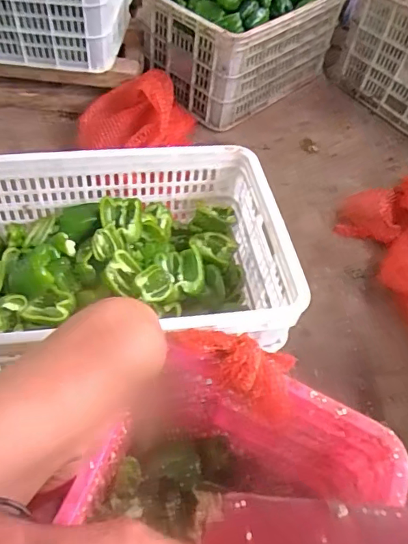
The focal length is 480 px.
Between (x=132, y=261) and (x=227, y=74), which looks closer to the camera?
(x=132, y=261)

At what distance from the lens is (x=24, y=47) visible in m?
1.069

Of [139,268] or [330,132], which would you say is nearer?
[139,268]

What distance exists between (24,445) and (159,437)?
0.421m

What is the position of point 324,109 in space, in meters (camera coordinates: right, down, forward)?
(0.353, -0.480, 1.404)

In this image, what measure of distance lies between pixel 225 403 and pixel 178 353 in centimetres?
12.4

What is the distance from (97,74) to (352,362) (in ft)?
2.880

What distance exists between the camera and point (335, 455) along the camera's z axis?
68.1cm

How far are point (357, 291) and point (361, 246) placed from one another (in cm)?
11.9

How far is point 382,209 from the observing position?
3.727 feet

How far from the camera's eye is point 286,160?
4.187 feet

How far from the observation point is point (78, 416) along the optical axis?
0.423m

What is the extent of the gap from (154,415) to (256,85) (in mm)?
913

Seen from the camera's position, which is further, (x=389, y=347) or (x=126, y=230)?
(x=389, y=347)

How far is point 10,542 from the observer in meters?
0.339

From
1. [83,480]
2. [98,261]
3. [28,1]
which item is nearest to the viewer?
[83,480]

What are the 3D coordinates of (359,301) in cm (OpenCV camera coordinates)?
(32.9, 6.0, 104.9)

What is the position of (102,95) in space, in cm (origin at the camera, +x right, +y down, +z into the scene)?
(-25.7, -44.9, 118.0)

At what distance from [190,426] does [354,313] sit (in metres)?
0.443

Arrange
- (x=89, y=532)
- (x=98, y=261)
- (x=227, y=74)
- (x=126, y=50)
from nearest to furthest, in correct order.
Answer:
1. (x=89, y=532)
2. (x=98, y=261)
3. (x=227, y=74)
4. (x=126, y=50)

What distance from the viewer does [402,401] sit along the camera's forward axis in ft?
3.028

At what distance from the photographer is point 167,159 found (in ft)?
2.746

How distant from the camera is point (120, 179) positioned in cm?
84.7
